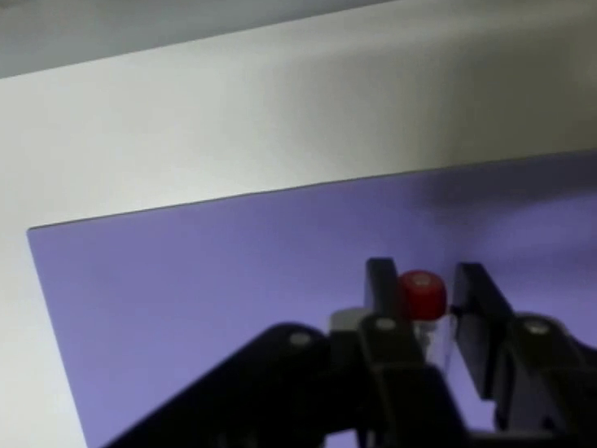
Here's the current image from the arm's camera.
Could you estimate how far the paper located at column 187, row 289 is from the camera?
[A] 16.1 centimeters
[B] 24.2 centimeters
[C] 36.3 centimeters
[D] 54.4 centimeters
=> B
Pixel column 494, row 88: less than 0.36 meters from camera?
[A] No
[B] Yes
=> B
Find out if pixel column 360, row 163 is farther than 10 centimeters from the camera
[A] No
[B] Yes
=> B
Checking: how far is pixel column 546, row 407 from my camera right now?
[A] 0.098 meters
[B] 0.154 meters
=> A
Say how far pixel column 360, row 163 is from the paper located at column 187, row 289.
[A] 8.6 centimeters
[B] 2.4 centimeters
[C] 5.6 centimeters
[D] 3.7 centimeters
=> A
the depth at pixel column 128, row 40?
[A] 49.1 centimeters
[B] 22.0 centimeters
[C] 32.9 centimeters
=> B
